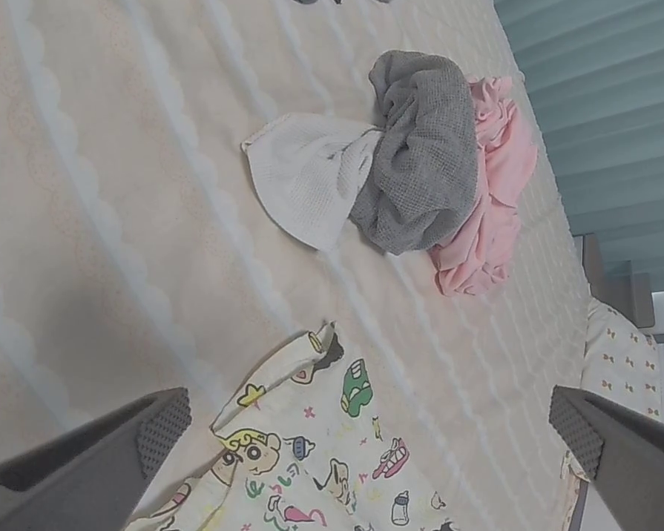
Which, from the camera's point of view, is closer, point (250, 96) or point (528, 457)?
point (250, 96)

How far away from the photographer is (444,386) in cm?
45.8

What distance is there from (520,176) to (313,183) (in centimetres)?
25.5

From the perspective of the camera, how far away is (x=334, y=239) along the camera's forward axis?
0.311m

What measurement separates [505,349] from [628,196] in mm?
1229

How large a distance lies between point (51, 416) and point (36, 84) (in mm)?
181

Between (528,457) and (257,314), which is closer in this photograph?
(257,314)

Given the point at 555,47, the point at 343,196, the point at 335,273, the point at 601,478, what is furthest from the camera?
the point at 555,47

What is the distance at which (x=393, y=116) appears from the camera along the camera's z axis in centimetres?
36.5

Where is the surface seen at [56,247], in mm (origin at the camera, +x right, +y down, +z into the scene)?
(-151, -5, 187)

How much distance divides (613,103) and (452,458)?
1.388 metres

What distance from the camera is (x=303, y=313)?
1.027ft

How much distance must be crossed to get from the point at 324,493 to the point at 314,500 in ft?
0.038

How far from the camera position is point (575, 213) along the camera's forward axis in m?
1.493

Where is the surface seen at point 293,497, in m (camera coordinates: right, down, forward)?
(-0.030, 0.169, 0.262)

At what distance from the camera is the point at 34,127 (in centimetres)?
17.6

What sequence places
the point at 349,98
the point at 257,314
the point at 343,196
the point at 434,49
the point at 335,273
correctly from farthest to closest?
the point at 434,49 → the point at 349,98 → the point at 335,273 → the point at 343,196 → the point at 257,314

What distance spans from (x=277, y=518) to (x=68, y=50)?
1.114ft

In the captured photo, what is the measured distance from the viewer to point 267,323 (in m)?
0.286

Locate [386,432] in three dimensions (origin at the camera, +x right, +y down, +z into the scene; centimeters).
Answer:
(5.0, 16.3, 36.1)

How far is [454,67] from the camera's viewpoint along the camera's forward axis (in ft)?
1.067

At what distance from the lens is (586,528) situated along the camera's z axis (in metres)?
0.925
